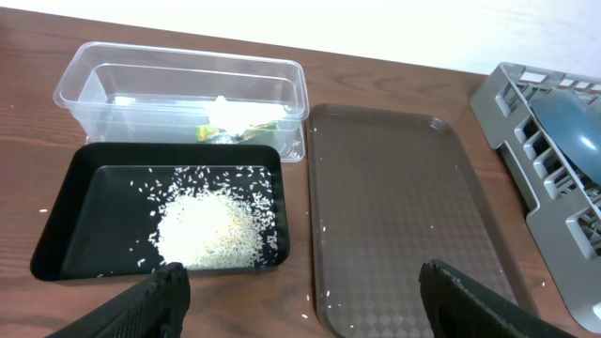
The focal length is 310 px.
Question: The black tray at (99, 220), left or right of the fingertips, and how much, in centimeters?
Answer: left by 26

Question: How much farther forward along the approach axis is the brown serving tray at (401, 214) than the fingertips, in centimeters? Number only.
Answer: 32

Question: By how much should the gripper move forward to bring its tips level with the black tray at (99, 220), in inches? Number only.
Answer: 10

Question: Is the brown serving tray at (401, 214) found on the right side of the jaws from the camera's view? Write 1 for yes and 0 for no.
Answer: 1

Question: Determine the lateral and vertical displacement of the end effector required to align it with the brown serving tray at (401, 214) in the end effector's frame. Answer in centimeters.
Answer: right by 15, down by 20

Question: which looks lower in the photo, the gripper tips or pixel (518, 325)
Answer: pixel (518, 325)

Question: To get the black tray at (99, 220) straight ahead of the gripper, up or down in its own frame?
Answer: down

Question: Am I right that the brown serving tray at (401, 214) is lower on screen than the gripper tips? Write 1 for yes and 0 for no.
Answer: 0

